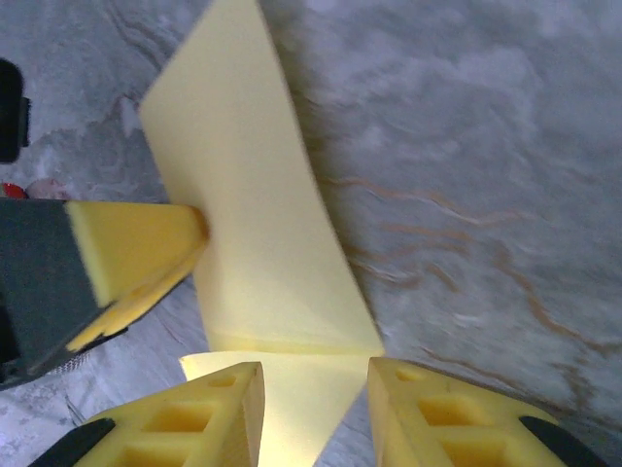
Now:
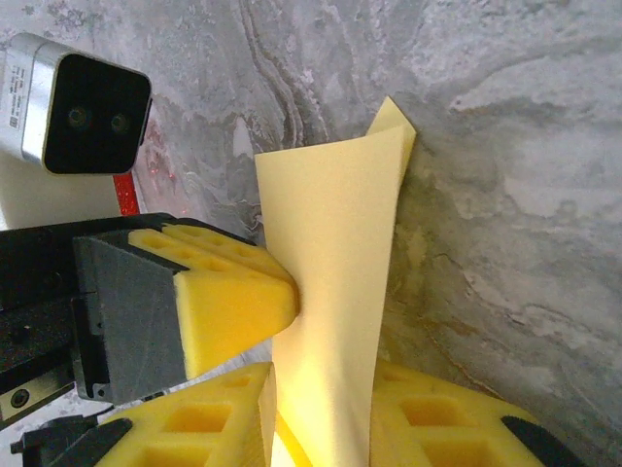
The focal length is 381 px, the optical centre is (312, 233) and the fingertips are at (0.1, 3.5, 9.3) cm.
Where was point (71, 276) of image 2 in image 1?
out of view
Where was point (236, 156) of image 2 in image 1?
[128, 136]
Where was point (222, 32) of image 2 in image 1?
[91, 31]
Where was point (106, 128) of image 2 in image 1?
out of view
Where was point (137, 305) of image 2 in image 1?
[33, 249]
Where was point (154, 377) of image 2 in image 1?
[64, 320]
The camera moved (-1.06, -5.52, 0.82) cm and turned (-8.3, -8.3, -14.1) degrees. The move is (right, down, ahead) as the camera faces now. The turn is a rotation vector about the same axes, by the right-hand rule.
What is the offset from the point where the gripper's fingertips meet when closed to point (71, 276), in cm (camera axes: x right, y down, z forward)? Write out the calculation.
Same point in image 1: out of view, so can't triangulate
Estimated depth: about 13.4 cm
Right of the camera = (x - centre x) * depth / focal length = (71 - 312) * 13.4 / 381 = -8.5 cm
Down from the camera = (y - centre y) * depth / focal length = (276 - 233) * 13.4 / 381 = 1.5 cm
Offset = (right, down, depth) - fingertips = (-8.5, 1.5, 13.4) - (0.1, 3.5, 9.3) = (-8.6, -2.0, 4.1) cm
If I closed now, would that point be between the fingertips? no
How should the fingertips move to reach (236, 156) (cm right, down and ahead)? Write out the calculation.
Same point in image 1: (128, 136)
Lens distortion: small
Without the rotation = (128, 136) rotated by (8.3, 8.3, 14.1) degrees = (219, 46)
Disparity in y = 46 - 156 = -110 px
Pixels from centre = 46 - 233 = -187 px
Depth = (focal length * move down - pixels from centre * move ahead) / disparity = (381 * (-5.52) - (-187) * 0.82) / (-110) = (-2103.12 - (-153.34)) / (-110) = -1949.78 / (-110) = 17.7 cm
Right of the camera = (x - centre x) * depth / focal length = (236 - 312) * 17.7 / 381 = -3.5 cm
Down from the camera = (y - centre y) * depth / focal length = (156 - 233) * 17.7 / 381 = -3.6 cm
Offset = (right, down, depth) - fingertips = (-3.5, -3.6, 17.7) - (0.1, 3.5, 9.3) = (-3.6, -7.1, 8.4) cm
If I closed now, would that point be between the fingertips? no
